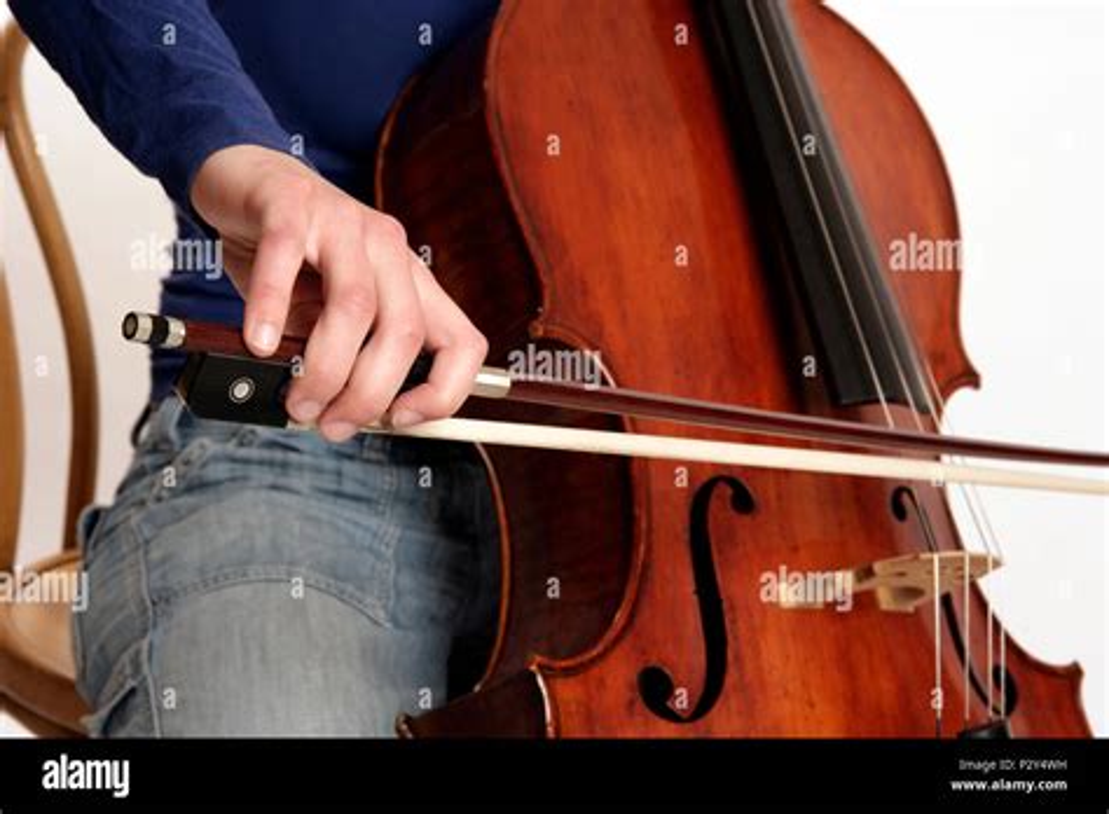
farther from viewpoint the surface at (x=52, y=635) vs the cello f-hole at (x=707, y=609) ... The surface at (x=52, y=635)
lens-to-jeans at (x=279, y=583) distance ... 1.32 m
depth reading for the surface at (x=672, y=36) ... 1.50 m
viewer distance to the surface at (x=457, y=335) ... 1.10 m
